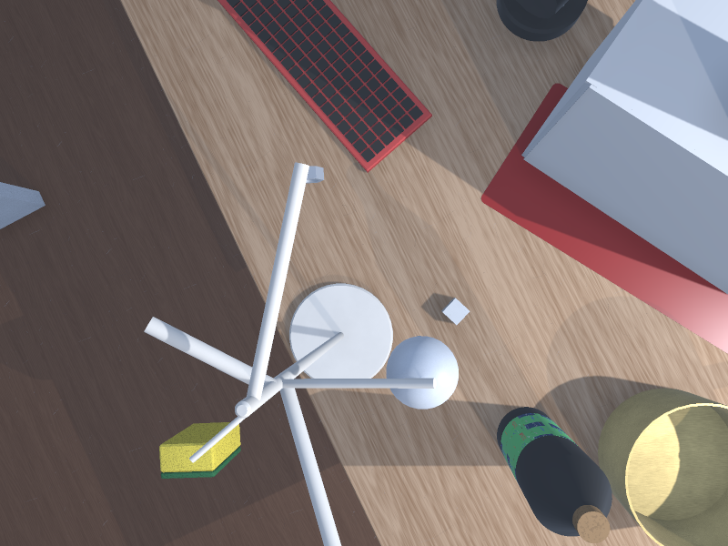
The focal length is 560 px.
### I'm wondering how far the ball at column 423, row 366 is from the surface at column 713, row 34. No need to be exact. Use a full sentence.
The estimated distance from the ball at column 423, row 366 to the surface at column 713, row 34 is 42 cm.

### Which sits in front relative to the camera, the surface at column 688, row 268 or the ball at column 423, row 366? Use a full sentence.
Measured from the camera, the closer of the surface at column 688, row 268 and the ball at column 423, row 366 is the ball at column 423, row 366.

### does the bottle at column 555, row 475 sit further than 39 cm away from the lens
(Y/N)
Y

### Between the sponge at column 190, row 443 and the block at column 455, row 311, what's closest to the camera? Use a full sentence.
Between the sponge at column 190, row 443 and the block at column 455, row 311, the one that comes first in depth is the sponge.

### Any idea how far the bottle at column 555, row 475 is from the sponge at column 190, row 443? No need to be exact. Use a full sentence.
distance from the bottle at column 555, row 475 to the sponge at column 190, row 443 is roughly 38 cm

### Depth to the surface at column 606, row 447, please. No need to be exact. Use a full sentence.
The surface at column 606, row 447 is at a depth of 79 cm.

